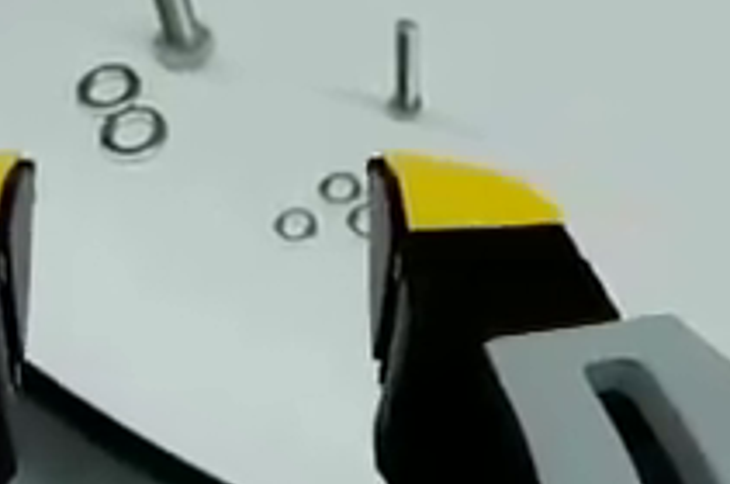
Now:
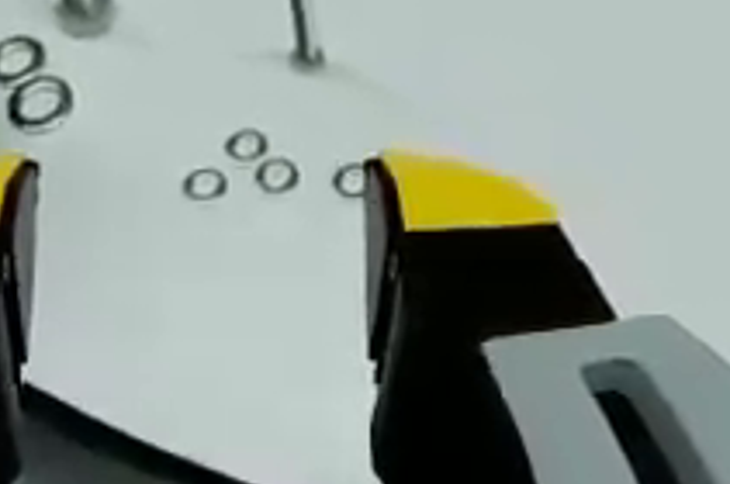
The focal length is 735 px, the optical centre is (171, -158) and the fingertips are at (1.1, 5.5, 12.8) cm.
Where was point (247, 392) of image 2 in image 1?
[308, 429]
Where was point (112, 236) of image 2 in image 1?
[187, 269]
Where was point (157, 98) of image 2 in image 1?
[251, 135]
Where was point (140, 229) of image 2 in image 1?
[218, 264]
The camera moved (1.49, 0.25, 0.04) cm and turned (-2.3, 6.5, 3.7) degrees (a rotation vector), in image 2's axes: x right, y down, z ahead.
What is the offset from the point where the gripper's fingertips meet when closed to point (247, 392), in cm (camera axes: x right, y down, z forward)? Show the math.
Same point in image 1: (308, 429)
Lens distortion: too large to triangulate
Depth ≈ 21.2 cm
Right of the camera ≈ 2.8 cm
Down from the camera ≈ 20.2 cm
From the fingertips = (right, down, depth) - fingertips = (2.8, 20.2, 21.2) - (1.1, 5.5, 12.8) = (1.7, 14.7, 8.4) cm
Between the fingers? no
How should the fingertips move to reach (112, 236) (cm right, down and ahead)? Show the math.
Same point in image 1: (187, 269)
Lens distortion: too large to triangulate
Depth ≈ 28.2 cm
Right of the camera ≈ -2.5 cm
Down from the camera ≈ 17.0 cm
From the fingertips = (right, down, depth) - fingertips = (-2.5, 17.0, 28.2) - (1.1, 5.5, 12.8) = (-3.6, 11.5, 15.4) cm
Between the fingers? no
